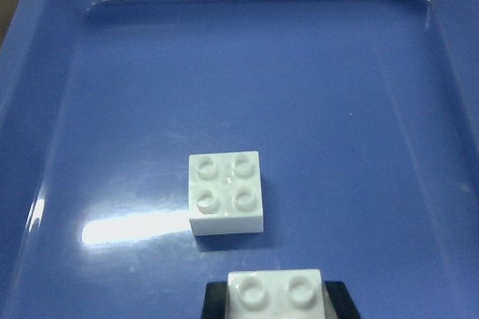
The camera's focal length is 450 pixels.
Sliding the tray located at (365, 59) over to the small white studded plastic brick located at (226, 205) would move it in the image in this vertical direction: down.
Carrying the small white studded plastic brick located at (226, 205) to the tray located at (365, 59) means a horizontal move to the right in the frame.
